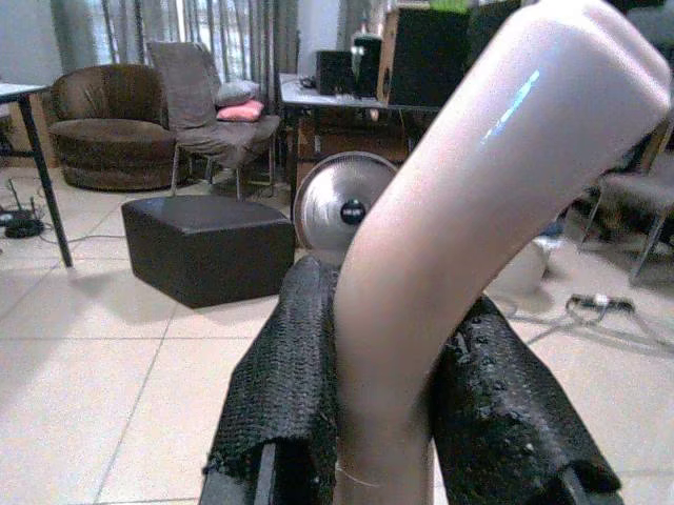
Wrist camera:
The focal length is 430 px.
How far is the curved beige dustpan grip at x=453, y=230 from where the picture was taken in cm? 6.1
